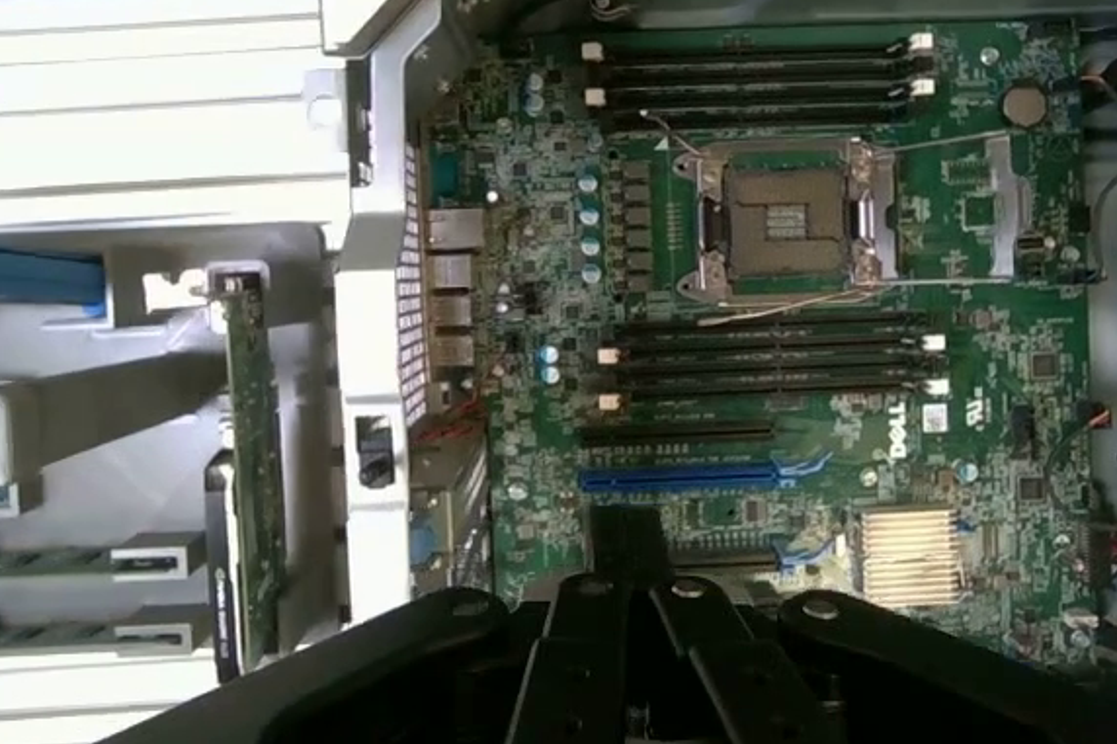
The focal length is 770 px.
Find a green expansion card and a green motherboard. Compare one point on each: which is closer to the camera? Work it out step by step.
Green expansion card: pixel (243, 477), depth ≈ 30.3 cm
Green motherboard: pixel (782, 278), depth ≈ 35.7 cm
Depths: 30.3 < 35.7
Answer: green expansion card
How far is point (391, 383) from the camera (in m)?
0.208
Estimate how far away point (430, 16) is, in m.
0.224
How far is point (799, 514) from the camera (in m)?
0.360
